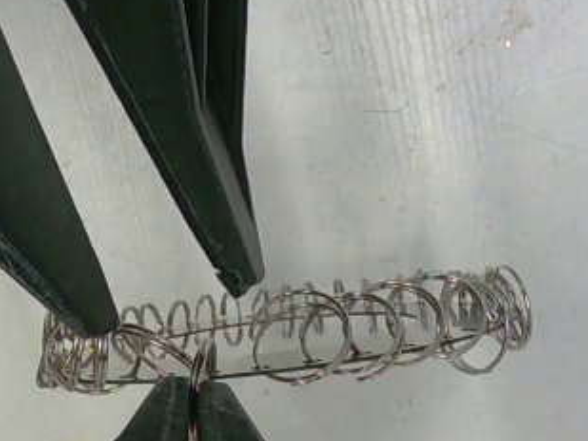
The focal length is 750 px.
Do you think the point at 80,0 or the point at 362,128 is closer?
the point at 80,0

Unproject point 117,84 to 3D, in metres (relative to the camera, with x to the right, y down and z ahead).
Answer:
(-0.027, -0.021, 0.115)

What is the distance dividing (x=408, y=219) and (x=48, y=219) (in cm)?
23.7

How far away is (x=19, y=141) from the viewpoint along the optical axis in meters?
0.147

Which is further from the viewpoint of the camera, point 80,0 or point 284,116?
point 284,116

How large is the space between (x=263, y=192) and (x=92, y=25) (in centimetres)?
25.6

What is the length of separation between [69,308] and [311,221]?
228mm

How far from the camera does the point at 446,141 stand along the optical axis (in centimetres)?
35.4

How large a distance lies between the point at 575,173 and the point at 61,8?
0.250 meters

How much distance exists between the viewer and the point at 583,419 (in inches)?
14.23

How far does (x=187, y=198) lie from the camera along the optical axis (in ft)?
0.423

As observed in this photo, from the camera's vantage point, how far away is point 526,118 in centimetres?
35.0

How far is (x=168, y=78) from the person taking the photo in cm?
11.6

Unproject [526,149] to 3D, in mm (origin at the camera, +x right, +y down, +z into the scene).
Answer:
(102, -31, 351)

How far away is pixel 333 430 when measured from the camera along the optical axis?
0.372 m

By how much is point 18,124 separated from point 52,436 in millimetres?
285

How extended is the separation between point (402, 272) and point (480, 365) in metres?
0.059

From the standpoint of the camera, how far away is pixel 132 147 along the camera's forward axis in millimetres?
366

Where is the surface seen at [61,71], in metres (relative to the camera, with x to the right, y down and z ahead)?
(-0.114, -0.073, 0.366)

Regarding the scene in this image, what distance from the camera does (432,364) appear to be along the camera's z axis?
1.200 ft

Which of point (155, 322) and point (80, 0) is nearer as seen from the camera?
point (80, 0)
